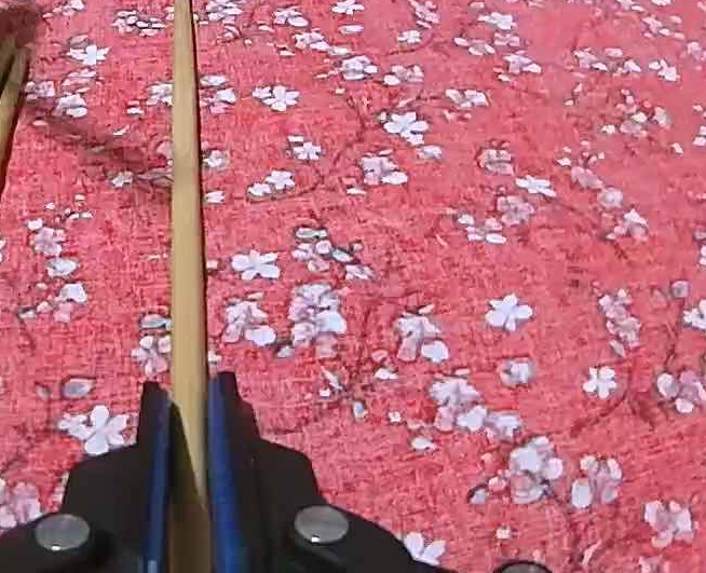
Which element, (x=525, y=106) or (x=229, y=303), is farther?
(x=525, y=106)

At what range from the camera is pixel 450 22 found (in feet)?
0.73

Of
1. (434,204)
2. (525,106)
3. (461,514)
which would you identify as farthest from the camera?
(525,106)

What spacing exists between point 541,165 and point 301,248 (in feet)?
0.24

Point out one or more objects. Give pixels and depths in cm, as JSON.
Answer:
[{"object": "bench", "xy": [623, 186], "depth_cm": 18.0}]

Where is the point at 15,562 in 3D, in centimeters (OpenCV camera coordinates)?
(-3.7, 3.3, 6.5)

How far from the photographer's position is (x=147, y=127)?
18.0cm

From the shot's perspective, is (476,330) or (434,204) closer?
(476,330)

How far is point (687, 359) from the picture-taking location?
147mm

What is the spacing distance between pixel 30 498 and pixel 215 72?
139 millimetres

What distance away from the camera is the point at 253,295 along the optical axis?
0.488 feet

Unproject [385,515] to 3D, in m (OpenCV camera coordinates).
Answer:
(0.008, 0.043, 0.122)

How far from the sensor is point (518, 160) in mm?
182

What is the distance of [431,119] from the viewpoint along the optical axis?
0.622 ft

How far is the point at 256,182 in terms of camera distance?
0.17 metres

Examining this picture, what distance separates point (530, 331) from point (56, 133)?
0.463 ft

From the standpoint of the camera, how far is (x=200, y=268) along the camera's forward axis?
14.8 centimetres

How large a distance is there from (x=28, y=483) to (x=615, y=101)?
20.2 centimetres
